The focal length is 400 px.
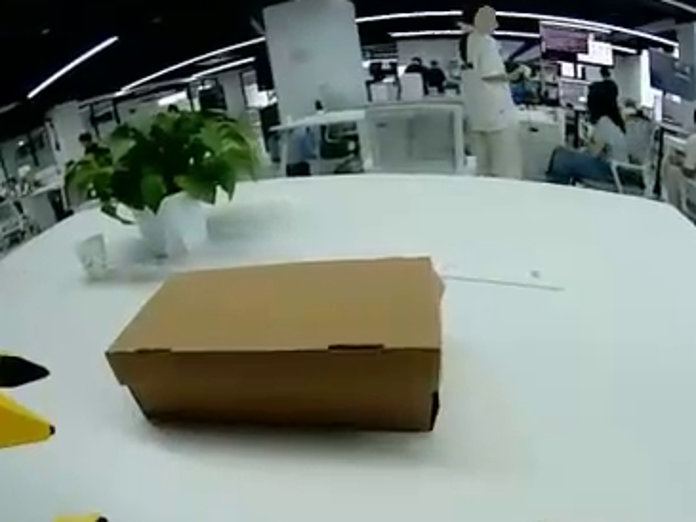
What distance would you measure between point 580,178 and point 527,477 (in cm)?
293.6

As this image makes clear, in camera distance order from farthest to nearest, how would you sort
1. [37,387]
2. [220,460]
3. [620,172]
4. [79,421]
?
[620,172]
[37,387]
[79,421]
[220,460]

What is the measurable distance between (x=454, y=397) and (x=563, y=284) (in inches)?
11.09

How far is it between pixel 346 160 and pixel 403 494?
4585 millimetres

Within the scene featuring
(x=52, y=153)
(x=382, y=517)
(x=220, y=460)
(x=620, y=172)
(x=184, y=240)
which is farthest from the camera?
(x=52, y=153)

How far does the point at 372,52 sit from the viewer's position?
5.858 metres

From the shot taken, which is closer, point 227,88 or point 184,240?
point 184,240

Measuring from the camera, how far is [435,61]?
5814mm

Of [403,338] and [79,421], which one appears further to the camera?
[79,421]

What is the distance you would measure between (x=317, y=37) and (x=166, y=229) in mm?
5434

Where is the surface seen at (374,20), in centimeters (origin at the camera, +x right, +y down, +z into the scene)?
(48.4, -389.5, 560.6)

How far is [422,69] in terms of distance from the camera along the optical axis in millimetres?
5767

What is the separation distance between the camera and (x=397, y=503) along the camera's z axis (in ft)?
0.822

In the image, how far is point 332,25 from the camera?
5.090 meters

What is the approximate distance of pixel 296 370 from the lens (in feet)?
0.981

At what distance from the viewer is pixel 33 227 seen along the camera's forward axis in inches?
163.06

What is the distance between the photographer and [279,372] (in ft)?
0.991

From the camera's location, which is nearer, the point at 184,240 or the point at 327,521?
the point at 327,521

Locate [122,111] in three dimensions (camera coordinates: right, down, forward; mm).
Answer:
(-3494, -2604, 5481)

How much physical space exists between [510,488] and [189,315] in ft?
1.040

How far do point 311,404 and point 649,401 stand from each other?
33.3 centimetres

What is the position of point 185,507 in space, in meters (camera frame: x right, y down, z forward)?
(-0.128, 0.192, 0.256)

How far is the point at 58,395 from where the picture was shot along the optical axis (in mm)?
398
